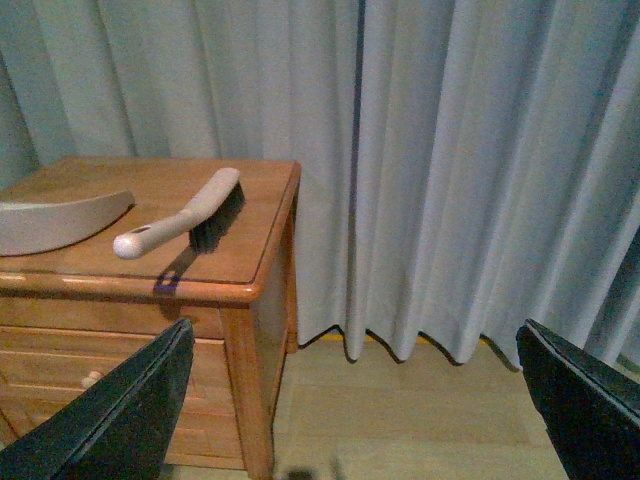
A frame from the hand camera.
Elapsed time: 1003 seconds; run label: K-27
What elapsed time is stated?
The stated elapsed time is 1003 seconds.
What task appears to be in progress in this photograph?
Possibly reaching for a brush
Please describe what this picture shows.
The picture shows a wooden piece of furniture with a brush and a pale curved object on top, standing before long grey curtains, with dark gripper fingers at the lower edges.
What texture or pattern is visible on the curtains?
The curtains hang in long vertical folds.
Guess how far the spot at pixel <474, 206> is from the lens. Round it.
82 cm
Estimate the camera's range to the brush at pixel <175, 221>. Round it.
41 cm
